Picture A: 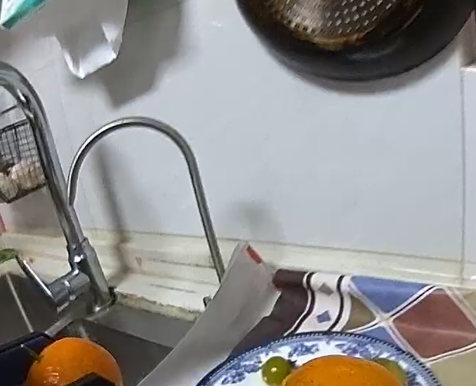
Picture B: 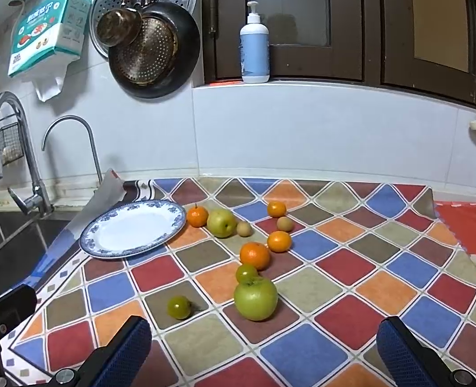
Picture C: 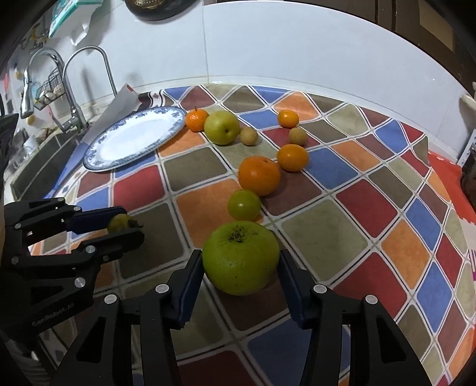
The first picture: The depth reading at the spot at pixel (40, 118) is 54.0 centimeters.
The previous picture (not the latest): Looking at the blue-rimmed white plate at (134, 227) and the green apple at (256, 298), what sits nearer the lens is the green apple.
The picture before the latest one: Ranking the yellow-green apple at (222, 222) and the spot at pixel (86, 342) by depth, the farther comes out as the yellow-green apple at (222, 222).
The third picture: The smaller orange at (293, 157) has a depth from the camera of 19.4 centimeters.
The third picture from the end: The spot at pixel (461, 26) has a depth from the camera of 30.3 centimeters.
